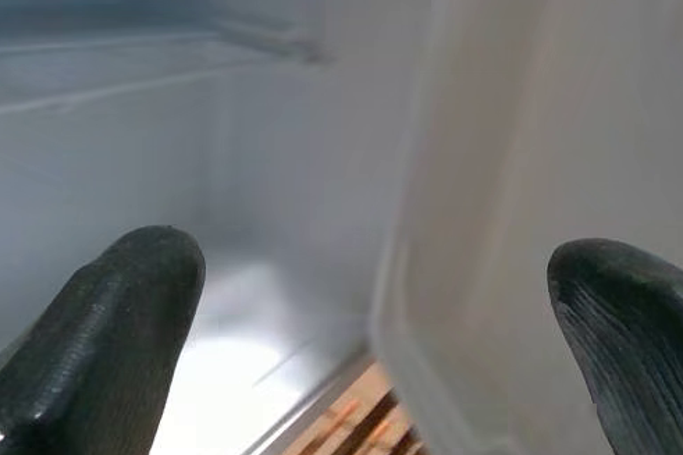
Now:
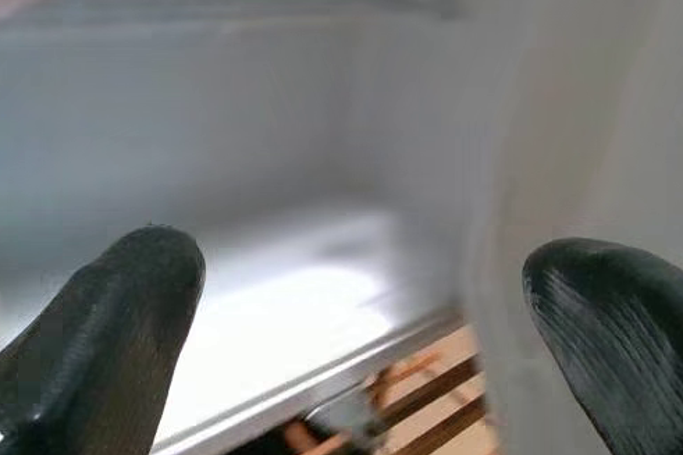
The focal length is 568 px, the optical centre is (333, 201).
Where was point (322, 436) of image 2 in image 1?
out of view
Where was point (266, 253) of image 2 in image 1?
hidden
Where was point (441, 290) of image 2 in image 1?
[338, 343]
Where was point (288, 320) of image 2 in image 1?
[185, 413]
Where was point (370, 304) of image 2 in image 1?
[270, 374]
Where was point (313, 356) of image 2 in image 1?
[221, 452]
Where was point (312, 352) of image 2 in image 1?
[218, 447]
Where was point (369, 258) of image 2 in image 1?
[256, 320]
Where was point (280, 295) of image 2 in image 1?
hidden
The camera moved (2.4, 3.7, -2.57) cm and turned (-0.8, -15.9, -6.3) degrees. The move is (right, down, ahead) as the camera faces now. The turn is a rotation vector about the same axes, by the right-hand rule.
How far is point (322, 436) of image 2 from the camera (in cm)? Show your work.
Same point in image 1: out of view, so can't triangulate
Depth: about 34.9 cm
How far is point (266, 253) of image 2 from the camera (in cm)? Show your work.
Same point in image 1: hidden, so can't triangulate
Depth: about 43.3 cm
